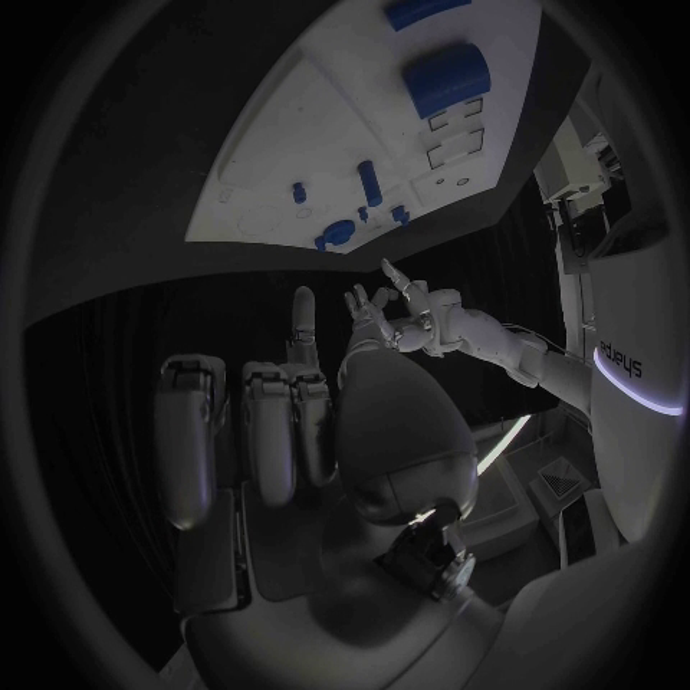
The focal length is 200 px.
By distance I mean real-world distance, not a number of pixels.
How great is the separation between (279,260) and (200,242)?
7.64 inches

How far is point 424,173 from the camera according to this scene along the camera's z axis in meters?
0.22

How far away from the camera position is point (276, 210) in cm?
21.8

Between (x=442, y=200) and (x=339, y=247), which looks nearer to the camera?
(x=442, y=200)

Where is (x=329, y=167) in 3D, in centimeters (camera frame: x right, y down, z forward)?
(-1.0, -13.9, 15.9)

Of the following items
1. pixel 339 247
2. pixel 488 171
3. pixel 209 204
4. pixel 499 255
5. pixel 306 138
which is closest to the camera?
pixel 306 138

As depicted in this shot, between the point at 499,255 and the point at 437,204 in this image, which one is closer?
the point at 437,204

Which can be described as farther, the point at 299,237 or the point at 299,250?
the point at 299,250

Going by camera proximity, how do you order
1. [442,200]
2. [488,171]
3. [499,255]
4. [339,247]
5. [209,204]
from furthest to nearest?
[499,255] → [339,247] → [442,200] → [488,171] → [209,204]

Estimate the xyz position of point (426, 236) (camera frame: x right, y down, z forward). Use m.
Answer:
(0.268, -0.272, 0.535)

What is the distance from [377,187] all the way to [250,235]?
0.603 ft

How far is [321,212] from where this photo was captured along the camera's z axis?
254mm

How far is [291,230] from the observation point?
0.927ft

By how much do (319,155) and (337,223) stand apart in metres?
0.17

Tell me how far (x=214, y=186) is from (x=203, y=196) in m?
0.02

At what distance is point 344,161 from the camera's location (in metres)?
0.16

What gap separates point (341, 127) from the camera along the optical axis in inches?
4.58

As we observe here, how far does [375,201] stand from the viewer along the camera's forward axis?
0.574 feet

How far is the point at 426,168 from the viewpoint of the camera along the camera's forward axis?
208 mm

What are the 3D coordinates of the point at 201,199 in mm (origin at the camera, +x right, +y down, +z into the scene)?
(-138, -117, 143)

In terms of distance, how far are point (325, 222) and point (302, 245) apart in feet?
0.25

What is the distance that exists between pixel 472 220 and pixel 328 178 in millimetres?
539

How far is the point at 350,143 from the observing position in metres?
0.14
